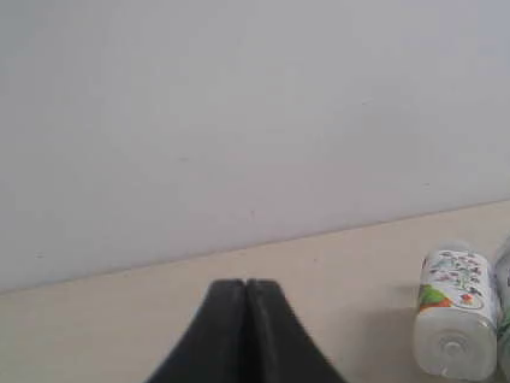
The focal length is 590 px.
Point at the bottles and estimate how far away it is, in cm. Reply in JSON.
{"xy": [457, 313], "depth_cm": 46.1}
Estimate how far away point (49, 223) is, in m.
0.676
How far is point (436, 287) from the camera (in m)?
0.504
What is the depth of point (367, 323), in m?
0.573
